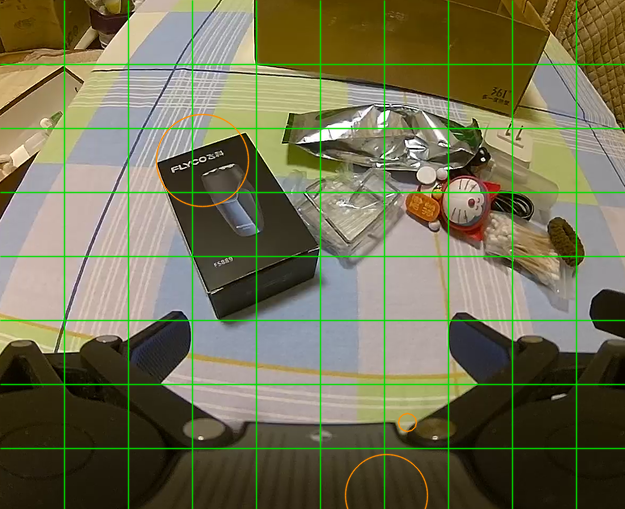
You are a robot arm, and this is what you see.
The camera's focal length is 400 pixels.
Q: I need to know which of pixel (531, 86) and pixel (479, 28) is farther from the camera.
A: pixel (531, 86)
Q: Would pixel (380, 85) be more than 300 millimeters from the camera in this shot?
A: Yes.
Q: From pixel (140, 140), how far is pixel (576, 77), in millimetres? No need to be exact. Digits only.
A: 685
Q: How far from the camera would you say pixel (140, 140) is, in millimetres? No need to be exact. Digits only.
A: 367
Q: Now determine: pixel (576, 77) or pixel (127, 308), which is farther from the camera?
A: pixel (576, 77)
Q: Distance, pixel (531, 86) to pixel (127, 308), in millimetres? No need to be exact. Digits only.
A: 588
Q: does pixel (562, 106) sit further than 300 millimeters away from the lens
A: Yes.
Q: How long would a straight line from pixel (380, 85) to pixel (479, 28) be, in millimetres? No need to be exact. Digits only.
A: 143
